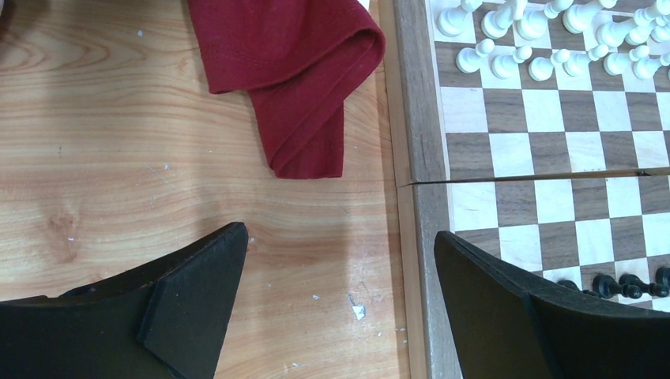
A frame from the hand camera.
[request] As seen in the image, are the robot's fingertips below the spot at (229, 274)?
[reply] No.
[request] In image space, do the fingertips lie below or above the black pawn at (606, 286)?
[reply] In the picture, the fingertips are above the black pawn at (606, 286).
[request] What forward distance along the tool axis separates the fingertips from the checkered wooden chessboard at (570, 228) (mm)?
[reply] Around 47 mm forward.
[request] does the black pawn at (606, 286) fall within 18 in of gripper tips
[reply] yes
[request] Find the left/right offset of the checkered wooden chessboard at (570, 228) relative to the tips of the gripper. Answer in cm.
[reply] That's 15.2 cm right.
